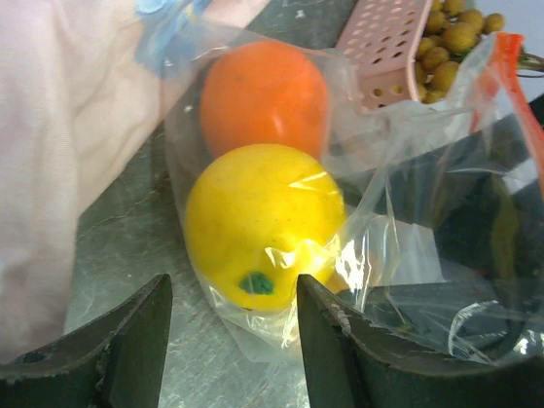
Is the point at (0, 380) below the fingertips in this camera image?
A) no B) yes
B) yes
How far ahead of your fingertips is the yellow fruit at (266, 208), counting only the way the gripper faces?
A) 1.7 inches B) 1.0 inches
B) 1.0 inches
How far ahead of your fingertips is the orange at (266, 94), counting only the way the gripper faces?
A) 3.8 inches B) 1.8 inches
A) 3.8 inches
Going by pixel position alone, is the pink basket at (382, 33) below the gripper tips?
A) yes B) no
B) no
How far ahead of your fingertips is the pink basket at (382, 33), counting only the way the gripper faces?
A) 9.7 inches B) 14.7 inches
A) 9.7 inches
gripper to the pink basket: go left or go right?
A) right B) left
A) right
